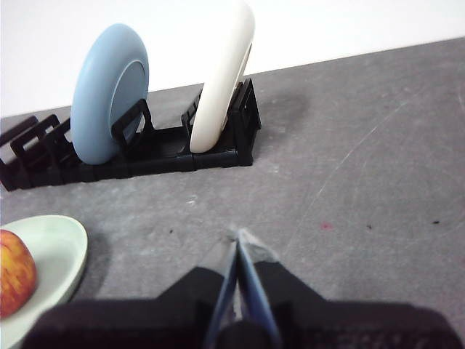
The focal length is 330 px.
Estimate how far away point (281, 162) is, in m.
0.412
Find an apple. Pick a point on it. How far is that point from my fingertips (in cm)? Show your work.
Where the fingertips would meet: at (238, 236), depth ≈ 13.4 cm
Apple: at (14, 273), depth ≈ 28.1 cm
Ahead = object depth − fingertip depth = 28.1 − 13.4 = 14.7 cm
Right of the fingertips ≈ -19.1 cm
Down from the fingertips ≈ 5.9 cm
Distance = √(ahead² + right² + down²) = √(14.7² + (-19.1)² + 5.9²) = 24.8 cm
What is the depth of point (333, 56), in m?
0.726
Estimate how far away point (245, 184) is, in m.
0.391
